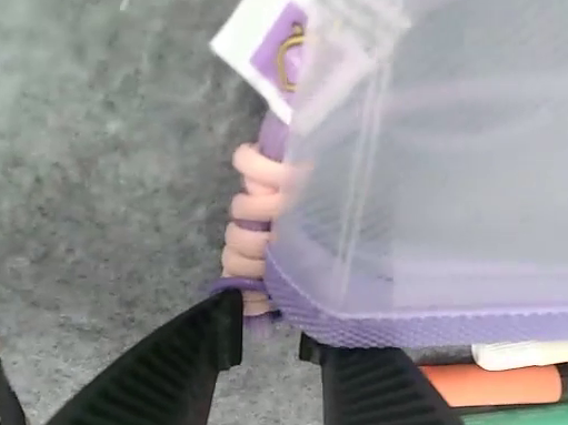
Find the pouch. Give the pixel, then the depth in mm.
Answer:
[447,157], 117 mm

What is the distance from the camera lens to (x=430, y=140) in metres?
0.115

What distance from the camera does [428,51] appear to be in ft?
0.347

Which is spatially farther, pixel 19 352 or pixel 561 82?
pixel 19 352

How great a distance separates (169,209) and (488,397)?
0.104 metres

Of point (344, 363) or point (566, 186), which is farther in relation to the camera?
point (566, 186)

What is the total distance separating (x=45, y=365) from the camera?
0.476 ft

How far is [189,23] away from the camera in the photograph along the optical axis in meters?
0.106

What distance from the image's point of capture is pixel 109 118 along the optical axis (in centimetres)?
11.4

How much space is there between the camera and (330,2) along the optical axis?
103 millimetres

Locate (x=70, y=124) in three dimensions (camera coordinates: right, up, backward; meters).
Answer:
(-0.049, 0.020, -0.115)

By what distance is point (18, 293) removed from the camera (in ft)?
0.439

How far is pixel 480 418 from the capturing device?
0.152 metres

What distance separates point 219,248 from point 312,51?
0.054 m

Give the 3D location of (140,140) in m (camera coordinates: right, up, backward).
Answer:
(-0.033, 0.017, -0.117)

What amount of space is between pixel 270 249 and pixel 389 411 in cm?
4.6

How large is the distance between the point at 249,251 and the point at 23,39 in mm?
67
